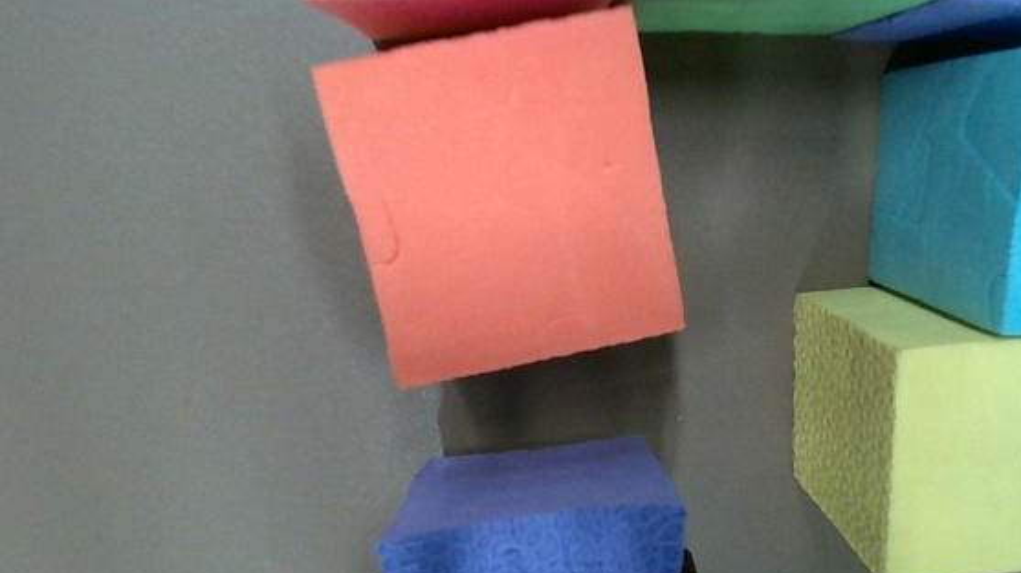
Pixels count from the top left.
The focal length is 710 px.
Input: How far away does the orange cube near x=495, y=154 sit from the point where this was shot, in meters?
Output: roughly 0.129 m
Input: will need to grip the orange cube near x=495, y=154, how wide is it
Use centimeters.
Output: roughly 5.6 cm
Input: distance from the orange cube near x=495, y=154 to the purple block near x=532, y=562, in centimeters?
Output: roughly 7.5 cm
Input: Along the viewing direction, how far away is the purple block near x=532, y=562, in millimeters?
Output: roughly 129 mm
